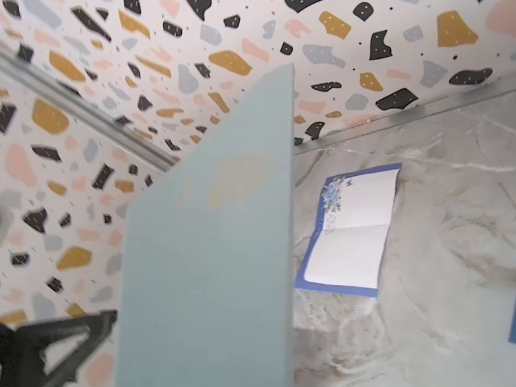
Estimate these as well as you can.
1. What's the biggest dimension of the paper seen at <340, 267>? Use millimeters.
In real life, the paper seen at <340, 267> is about 161 millimeters long.
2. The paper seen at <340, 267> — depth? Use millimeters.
The estimated depth of the paper seen at <340, 267> from the camera is 477 millimeters.
